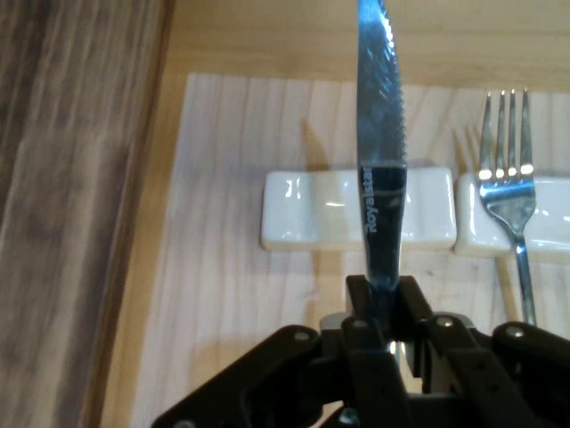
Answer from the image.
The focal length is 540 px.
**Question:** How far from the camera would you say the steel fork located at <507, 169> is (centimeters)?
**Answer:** 28.8 cm

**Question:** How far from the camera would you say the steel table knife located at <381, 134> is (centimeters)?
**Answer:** 15.6 cm

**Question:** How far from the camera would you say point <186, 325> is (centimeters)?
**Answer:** 31.1 cm

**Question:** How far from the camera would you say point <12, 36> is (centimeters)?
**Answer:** 23.9 cm

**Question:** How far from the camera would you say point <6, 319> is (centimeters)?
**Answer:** 21.0 cm

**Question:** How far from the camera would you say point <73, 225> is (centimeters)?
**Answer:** 21.7 cm

